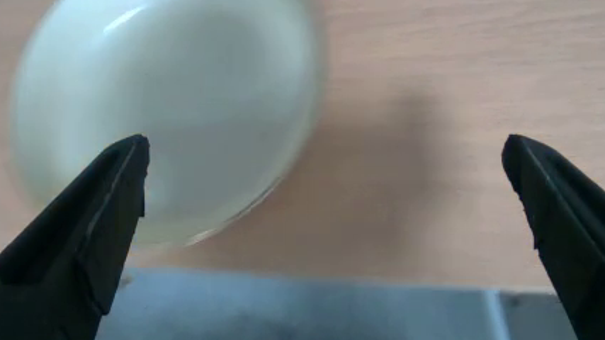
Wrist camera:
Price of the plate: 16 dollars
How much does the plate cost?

16 dollars

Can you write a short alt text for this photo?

A blurry close-up of a pale round plate on a light brown table, seen between two dark gripper fingers.

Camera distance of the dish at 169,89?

about 244 millimetres

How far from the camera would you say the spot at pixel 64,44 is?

about 236 millimetres

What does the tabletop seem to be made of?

Wood, or a wood-look material

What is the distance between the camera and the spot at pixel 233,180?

about 222 millimetres

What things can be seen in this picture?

A pale round plate, a light brown tabletop, two dark gripper fingers and a grey-blue area beyond the table's edge.

